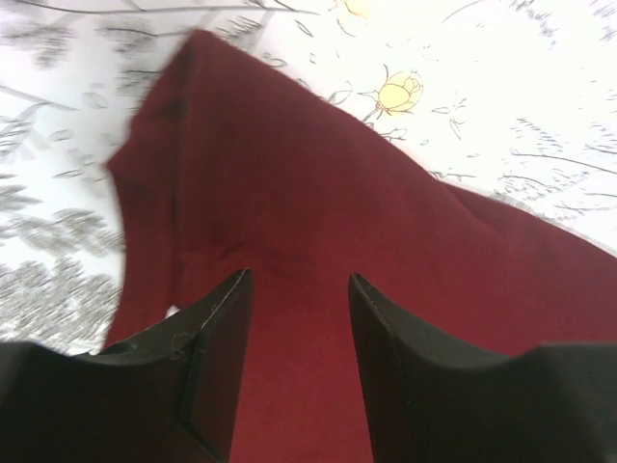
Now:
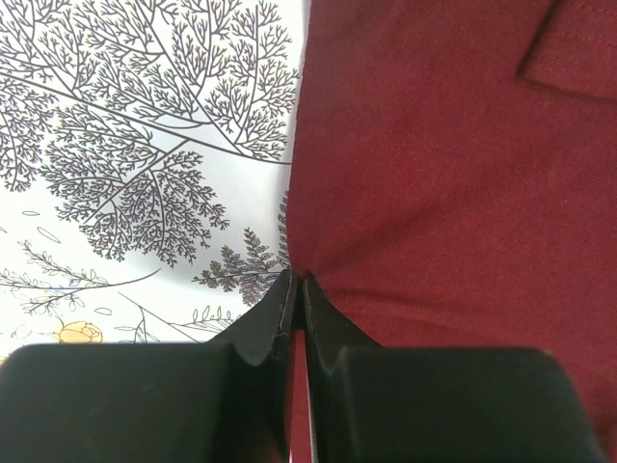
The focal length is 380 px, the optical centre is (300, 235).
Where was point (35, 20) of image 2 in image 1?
out of view
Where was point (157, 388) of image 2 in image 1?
on the gripper
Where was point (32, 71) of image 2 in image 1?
out of view
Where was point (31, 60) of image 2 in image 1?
out of view
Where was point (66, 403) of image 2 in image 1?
on the gripper
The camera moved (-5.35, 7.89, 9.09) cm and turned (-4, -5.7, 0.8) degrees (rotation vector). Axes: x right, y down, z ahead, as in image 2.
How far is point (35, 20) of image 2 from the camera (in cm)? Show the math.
Same point in image 1: out of view, so can't triangulate
Depth by eye: about 10.4 cm
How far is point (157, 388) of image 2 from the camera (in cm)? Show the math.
Same point in image 1: it moves with the camera, so can't triangulate
Depth by eye: about 3.1 cm
